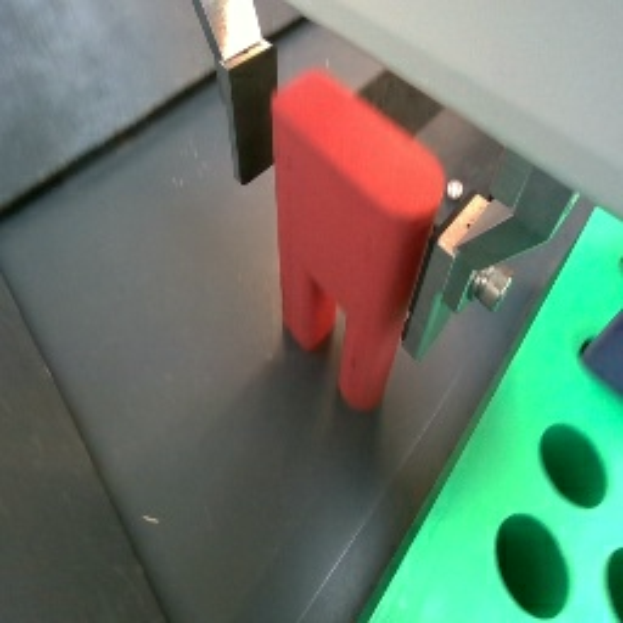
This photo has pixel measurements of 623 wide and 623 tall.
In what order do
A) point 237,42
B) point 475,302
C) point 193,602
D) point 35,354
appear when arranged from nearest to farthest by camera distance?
point 237,42 → point 193,602 → point 35,354 → point 475,302

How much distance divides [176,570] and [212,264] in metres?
0.125

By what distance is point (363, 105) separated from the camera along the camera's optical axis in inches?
5.07

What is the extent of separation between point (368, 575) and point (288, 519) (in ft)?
0.124

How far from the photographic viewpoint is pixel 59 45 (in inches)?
9.83

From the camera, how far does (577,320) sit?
0.154m

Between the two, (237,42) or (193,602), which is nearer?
(237,42)

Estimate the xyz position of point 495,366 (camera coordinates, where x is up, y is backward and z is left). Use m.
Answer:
(-0.021, -0.201, -0.101)

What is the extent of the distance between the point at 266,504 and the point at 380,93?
0.203m

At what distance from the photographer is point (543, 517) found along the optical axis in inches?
4.77

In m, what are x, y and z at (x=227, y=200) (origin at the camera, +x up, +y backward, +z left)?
(0.056, -0.252, 0.051)

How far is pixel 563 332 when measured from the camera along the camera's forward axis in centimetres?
15.1

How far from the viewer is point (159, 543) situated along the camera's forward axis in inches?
6.40

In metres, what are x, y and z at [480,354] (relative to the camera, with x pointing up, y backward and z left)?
(-0.016, -0.204, -0.095)

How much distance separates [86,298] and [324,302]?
13.9 cm

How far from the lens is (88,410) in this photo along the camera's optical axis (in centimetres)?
18.8

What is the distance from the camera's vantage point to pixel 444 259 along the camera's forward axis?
0.360 ft

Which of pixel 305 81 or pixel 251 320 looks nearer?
pixel 305 81

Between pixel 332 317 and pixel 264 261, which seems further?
pixel 264 261

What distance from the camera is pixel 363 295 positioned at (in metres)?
0.137

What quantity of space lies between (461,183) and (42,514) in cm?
25.9

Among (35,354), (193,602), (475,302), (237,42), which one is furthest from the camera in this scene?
(475,302)

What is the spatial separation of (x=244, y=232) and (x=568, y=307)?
173mm
